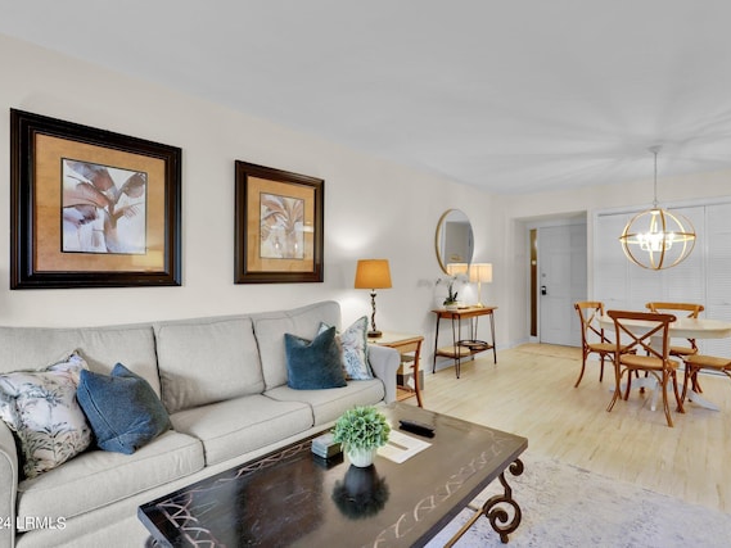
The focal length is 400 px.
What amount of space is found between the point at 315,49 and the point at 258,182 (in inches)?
46.8

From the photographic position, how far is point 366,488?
1431 mm

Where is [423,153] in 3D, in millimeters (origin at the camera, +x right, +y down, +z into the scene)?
(572, -1190, 3933)

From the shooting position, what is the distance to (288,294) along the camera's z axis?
3.29 m

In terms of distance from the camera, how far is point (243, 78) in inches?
98.7

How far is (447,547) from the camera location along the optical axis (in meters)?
1.55

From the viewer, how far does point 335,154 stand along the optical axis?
368cm

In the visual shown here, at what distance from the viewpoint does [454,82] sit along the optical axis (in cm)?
250

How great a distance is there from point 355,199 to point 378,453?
2.63m

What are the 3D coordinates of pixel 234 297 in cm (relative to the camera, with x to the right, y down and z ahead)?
(-96, 17, 297)

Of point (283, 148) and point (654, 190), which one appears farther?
point (654, 190)

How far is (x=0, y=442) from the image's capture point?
141 cm

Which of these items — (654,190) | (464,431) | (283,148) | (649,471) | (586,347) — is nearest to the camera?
(464,431)

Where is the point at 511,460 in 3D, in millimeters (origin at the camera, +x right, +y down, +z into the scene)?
(617, 784, 1669)

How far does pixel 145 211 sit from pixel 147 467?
5.06 feet

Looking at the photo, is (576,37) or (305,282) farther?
(305,282)

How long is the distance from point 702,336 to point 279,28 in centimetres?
372

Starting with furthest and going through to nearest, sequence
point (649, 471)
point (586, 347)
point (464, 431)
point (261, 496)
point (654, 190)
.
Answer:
point (654, 190) > point (586, 347) > point (649, 471) > point (464, 431) > point (261, 496)

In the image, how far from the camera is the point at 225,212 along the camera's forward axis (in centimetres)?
292

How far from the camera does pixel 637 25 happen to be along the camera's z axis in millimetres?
1904

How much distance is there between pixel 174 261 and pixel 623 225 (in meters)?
5.19

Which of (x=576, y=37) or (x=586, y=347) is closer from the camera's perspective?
(x=576, y=37)

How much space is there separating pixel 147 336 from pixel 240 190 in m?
1.22
